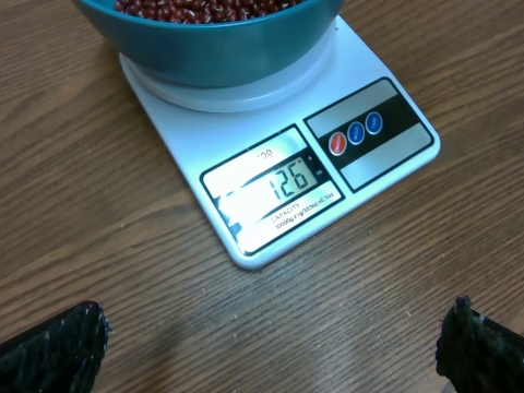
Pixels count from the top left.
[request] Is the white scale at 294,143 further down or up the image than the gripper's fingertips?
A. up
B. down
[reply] A
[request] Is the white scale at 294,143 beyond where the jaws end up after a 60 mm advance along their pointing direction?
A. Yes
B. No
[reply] A
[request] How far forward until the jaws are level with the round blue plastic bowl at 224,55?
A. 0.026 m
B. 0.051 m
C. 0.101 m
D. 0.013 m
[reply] C
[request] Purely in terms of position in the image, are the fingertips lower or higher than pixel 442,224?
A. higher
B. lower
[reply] B
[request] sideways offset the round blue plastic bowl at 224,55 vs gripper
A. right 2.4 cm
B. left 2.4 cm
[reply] B
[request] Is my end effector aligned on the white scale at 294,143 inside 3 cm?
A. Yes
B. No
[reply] A
